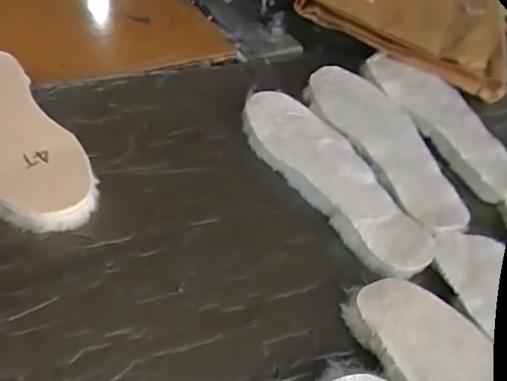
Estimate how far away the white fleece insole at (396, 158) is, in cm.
54.3
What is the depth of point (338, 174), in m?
0.491
